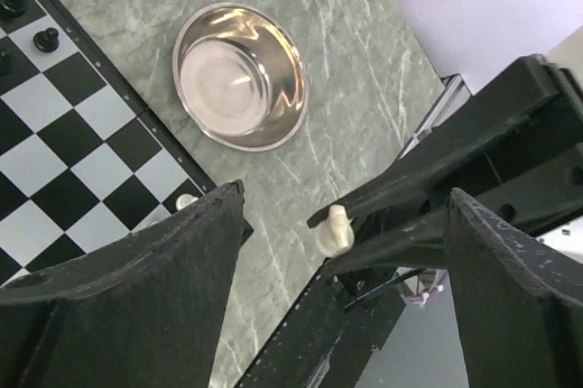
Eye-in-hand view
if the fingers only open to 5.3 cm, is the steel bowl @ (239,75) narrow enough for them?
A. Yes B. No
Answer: B.
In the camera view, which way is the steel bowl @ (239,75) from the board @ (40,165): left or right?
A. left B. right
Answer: B.
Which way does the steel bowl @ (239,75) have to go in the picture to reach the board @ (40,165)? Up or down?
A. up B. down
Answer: B.
